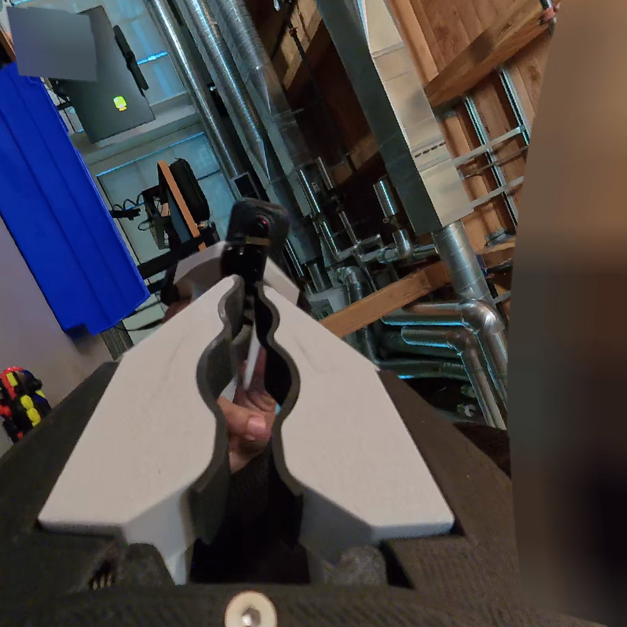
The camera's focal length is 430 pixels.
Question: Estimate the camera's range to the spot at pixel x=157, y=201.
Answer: 77.4 inches

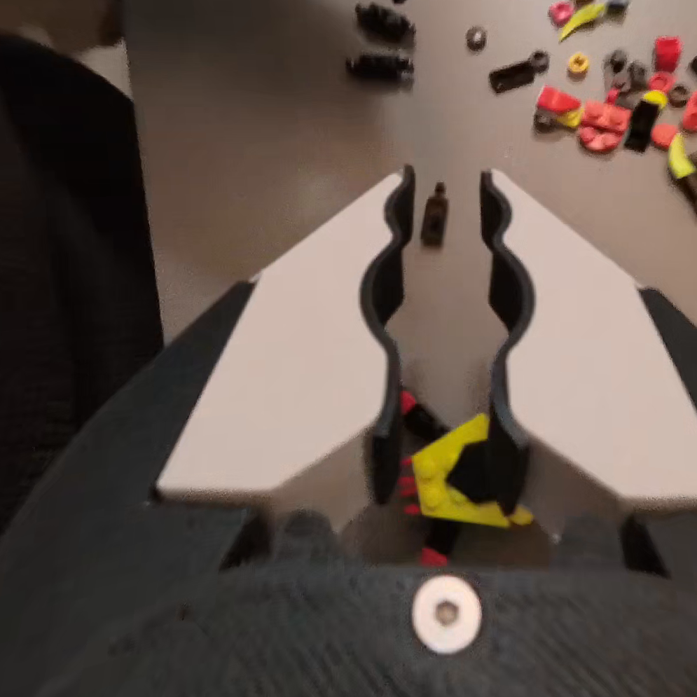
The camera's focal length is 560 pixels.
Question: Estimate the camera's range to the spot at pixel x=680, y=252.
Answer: 6.8 inches

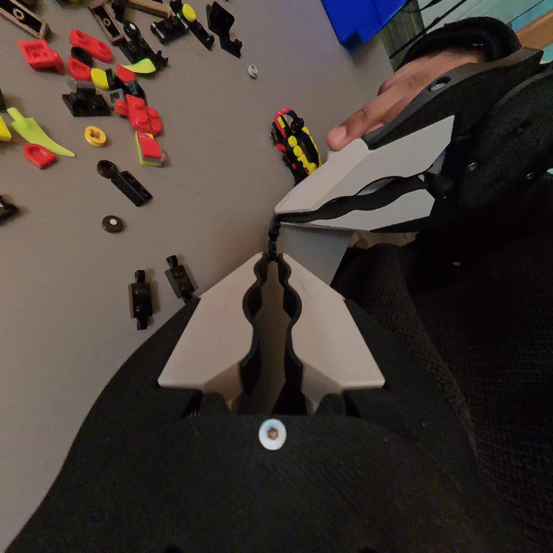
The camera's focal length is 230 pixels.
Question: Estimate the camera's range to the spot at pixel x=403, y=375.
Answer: 2.6 inches

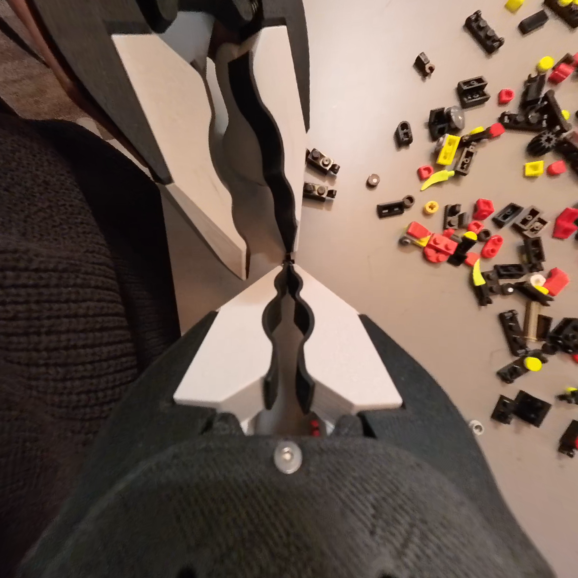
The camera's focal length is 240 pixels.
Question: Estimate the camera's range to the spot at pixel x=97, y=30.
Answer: 2.6 inches

